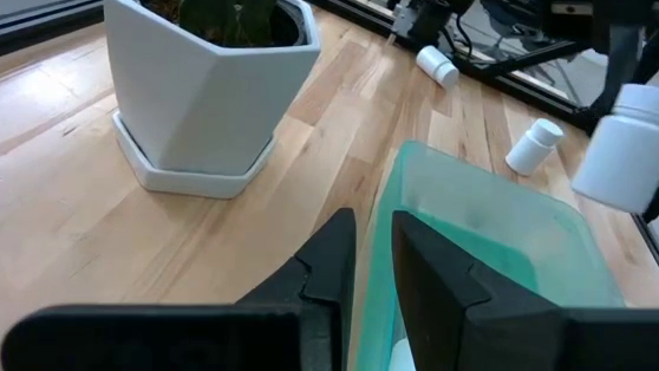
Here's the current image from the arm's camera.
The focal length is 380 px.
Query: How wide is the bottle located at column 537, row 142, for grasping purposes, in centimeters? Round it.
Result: 4
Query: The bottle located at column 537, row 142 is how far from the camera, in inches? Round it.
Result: 19
